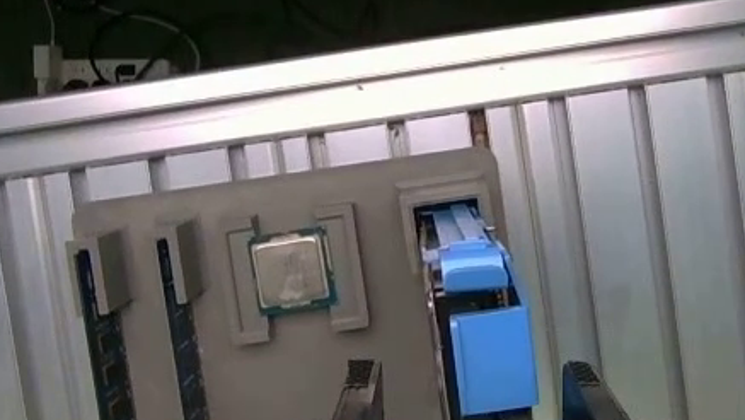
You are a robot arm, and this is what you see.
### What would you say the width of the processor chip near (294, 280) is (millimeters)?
Approximately 34 millimeters

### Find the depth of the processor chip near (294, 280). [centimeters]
Approximately 31.5 centimeters

